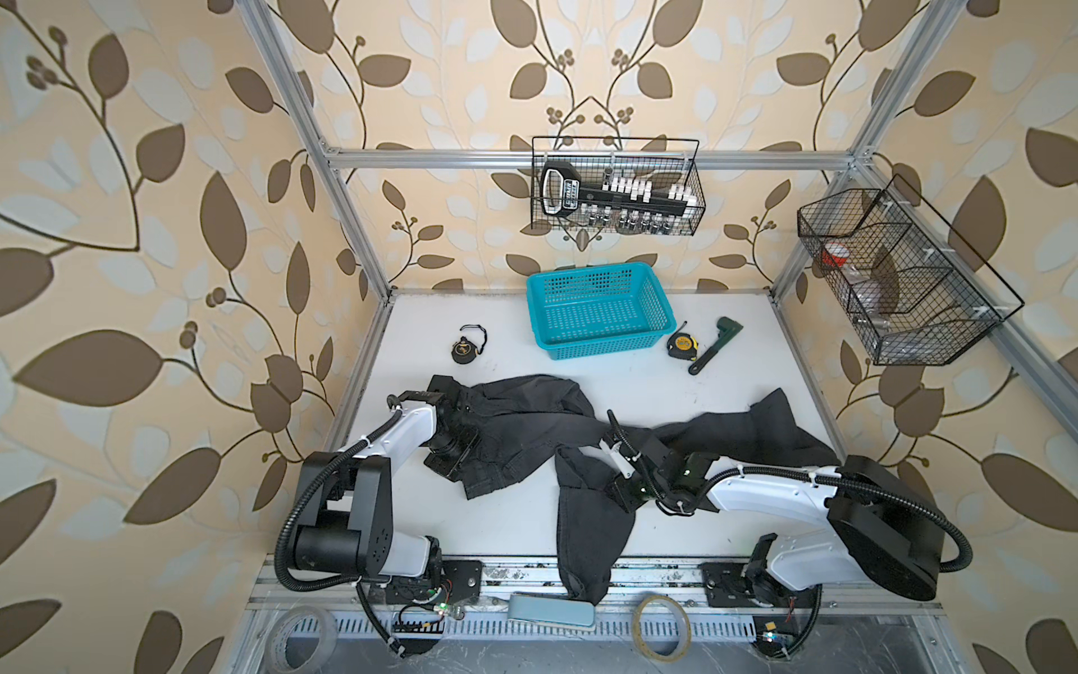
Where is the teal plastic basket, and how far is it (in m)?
(600, 310), 1.192 m
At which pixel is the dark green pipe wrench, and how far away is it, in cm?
(728, 328), 112.5 cm
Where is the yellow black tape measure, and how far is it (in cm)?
(682, 345), 107.5 cm
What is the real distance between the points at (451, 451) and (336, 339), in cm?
47.7
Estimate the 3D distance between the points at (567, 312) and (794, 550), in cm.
76.1
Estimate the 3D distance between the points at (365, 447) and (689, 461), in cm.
48.3
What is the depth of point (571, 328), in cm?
114.9
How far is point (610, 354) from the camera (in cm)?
107.4
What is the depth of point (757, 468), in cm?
56.6
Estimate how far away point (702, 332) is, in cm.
112.1
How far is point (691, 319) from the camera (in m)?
1.16
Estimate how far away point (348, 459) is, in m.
0.47
